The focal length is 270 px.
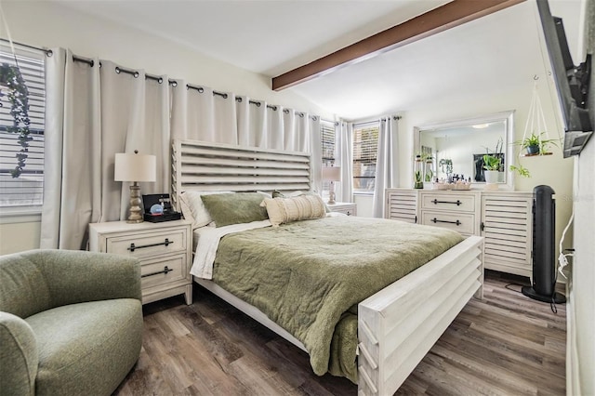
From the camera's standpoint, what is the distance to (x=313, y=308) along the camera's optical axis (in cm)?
139

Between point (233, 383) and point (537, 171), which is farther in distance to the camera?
point (537, 171)

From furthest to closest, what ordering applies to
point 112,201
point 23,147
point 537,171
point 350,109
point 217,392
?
point 350,109 > point 537,171 > point 112,201 > point 23,147 > point 217,392

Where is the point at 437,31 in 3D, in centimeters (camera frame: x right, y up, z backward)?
(124, 147, -239)

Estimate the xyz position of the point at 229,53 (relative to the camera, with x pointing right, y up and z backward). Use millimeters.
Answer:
(-809, 1712, -3197)

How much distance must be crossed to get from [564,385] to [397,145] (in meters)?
3.57

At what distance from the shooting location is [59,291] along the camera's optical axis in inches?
61.1

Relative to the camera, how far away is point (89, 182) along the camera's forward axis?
2445 mm

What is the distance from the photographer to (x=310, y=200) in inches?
122

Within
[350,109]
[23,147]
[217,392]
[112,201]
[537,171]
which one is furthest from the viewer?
[350,109]

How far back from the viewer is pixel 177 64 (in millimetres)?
3006

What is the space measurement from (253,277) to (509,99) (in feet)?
12.7

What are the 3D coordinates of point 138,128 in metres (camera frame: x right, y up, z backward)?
(-1.57, 0.68, -2.66)

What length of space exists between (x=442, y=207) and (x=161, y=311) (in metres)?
3.48

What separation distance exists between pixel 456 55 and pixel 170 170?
3424mm

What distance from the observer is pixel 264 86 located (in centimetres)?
385

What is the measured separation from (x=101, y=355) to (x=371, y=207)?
4.39 meters

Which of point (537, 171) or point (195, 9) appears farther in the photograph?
point (537, 171)

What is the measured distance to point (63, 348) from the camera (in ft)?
3.77

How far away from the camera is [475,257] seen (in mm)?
2326

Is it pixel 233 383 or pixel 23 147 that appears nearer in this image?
pixel 233 383

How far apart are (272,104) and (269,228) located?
7.12 feet

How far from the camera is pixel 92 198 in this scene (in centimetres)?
243
